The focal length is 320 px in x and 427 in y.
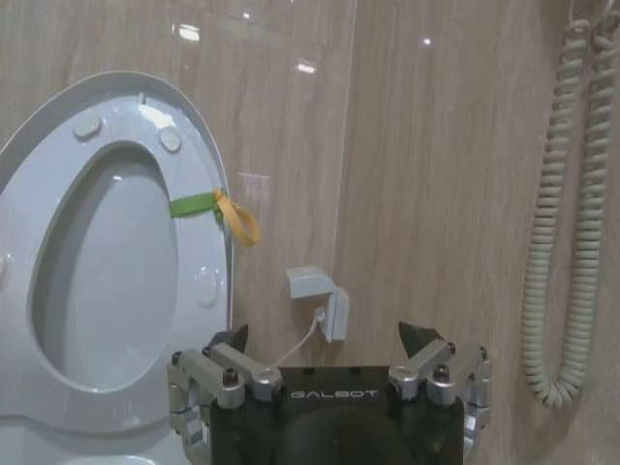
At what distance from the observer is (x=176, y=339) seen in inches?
18.94

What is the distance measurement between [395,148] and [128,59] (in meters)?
0.671

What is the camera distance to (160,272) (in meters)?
0.548

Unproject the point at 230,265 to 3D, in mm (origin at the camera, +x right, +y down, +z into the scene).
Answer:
(-139, 34, 517)

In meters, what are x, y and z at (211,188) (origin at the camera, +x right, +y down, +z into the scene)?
(-0.178, -0.065, 0.543)

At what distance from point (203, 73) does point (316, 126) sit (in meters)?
0.320

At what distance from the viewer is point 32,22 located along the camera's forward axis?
2.338ft

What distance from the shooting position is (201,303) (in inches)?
19.46

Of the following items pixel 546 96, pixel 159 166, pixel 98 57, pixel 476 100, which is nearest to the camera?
pixel 546 96

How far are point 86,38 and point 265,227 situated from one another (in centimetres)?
54.9

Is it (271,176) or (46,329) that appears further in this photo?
(271,176)

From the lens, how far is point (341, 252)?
34.47 inches

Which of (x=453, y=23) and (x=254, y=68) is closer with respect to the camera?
(x=453, y=23)

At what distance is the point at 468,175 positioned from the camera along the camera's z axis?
0.438 meters

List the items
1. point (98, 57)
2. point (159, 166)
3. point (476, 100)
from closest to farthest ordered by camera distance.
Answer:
point (476, 100), point (159, 166), point (98, 57)

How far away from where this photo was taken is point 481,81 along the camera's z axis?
42.7 centimetres

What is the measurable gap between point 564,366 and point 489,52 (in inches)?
12.16

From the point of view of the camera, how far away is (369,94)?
0.780 meters

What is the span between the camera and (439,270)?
482 mm

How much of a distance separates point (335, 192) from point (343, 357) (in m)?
0.353

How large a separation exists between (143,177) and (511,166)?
1.880 feet

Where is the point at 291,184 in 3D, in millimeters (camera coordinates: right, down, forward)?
(-66, -115, 896)
